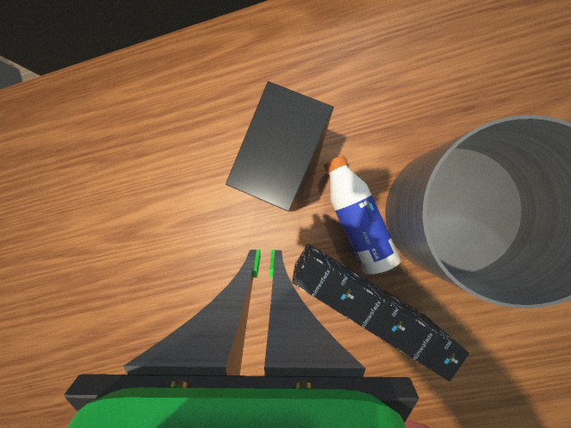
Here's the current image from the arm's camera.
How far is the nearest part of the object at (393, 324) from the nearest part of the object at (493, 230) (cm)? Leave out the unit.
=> 5.3
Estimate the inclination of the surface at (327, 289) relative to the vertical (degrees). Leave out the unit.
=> 90
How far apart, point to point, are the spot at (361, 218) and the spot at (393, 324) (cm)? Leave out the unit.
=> 12.2
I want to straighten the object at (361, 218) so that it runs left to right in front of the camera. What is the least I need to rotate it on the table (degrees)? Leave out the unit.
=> 66
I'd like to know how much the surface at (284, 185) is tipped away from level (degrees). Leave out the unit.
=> 0
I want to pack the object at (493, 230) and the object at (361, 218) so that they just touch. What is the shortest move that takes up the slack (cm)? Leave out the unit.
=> 0.8
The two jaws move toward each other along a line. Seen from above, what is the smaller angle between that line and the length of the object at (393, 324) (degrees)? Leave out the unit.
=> 30
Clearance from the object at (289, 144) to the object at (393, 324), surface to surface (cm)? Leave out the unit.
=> 5.2
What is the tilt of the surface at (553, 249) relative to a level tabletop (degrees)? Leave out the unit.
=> 90
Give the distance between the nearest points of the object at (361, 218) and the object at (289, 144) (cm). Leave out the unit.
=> 1.2
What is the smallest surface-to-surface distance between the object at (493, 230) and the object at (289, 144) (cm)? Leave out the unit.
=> 11.3
